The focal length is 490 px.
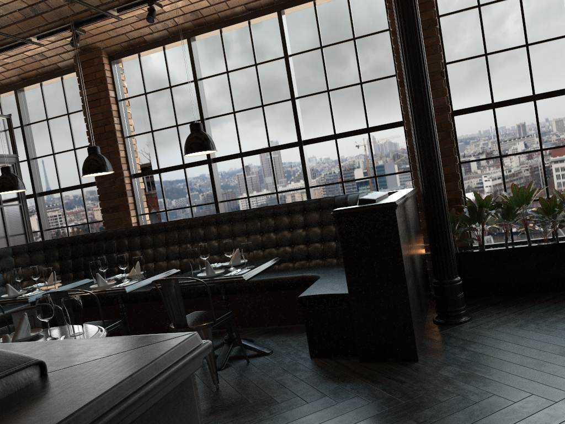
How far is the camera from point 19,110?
23.5 ft

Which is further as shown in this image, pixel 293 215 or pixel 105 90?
pixel 105 90

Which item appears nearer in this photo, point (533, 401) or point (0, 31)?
point (533, 401)

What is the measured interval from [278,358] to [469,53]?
369cm

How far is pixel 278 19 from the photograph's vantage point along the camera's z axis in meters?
5.74

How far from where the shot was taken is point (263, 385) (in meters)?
3.50

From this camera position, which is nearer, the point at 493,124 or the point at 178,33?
the point at 493,124

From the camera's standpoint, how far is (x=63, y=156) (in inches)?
279

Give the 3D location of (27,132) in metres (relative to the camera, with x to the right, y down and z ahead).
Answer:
(-3.77, -1.17, 7.22)

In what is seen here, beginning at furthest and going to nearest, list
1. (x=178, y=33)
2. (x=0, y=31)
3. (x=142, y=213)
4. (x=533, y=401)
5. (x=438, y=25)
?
1. (x=142, y=213)
2. (x=178, y=33)
3. (x=0, y=31)
4. (x=438, y=25)
5. (x=533, y=401)

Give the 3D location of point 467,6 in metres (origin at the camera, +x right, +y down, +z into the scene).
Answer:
(1.94, -2.15, 5.13)

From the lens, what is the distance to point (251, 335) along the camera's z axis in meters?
4.78

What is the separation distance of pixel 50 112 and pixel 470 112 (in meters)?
5.69

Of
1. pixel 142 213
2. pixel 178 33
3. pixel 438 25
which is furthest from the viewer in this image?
pixel 142 213

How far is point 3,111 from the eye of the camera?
7369mm

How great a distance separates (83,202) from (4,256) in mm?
1275

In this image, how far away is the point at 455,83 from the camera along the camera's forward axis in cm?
524

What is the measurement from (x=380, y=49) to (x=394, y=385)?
3.75 m

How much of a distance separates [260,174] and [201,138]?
6.69ft

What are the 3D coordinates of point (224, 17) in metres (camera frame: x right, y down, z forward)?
(-0.70, -2.36, 5.94)

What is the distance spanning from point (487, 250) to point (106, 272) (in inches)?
177

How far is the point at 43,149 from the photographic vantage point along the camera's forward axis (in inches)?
283

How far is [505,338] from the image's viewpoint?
364 cm
